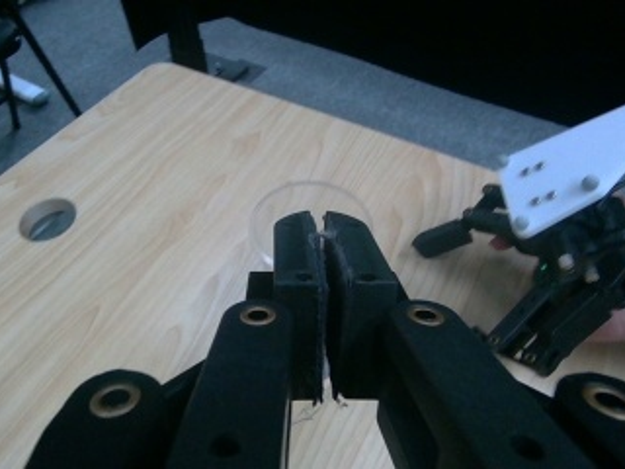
Input: What is the distance between the camera and pixel (106,362) (cm)? Number only.
Output: 28.2
Input: Where along the depth axis is pixel (67,239), counting from the camera (cm)? Number only.
Output: 34.4
Input: Please tell me the depth of pixel (469,219) as seen from the camera. I need it in cm. Number only.
Output: 31.5
Input: i need the depth for pixel (514,172)
I need it in cm. Number only.
Output: 23.5
